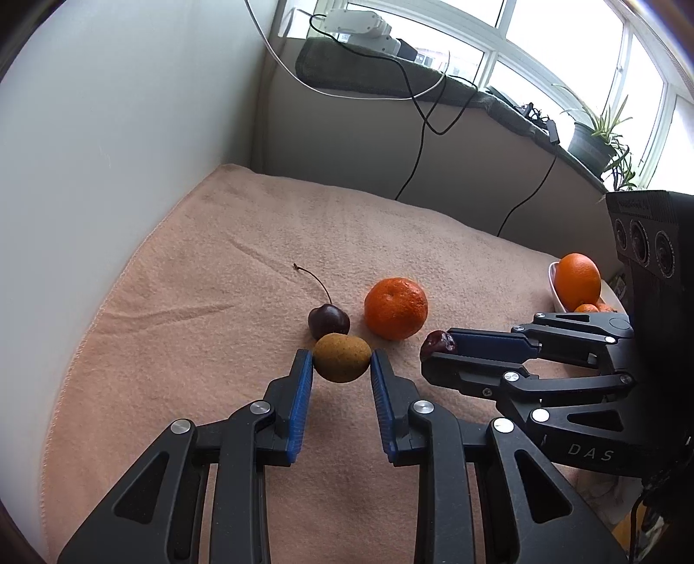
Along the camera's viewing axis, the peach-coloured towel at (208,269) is 171 millimetres out.
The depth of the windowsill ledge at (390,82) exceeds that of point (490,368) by 200 millimetres.
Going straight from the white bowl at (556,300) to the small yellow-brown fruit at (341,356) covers 248 millimetres.
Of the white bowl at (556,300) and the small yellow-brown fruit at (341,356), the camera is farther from the white bowl.
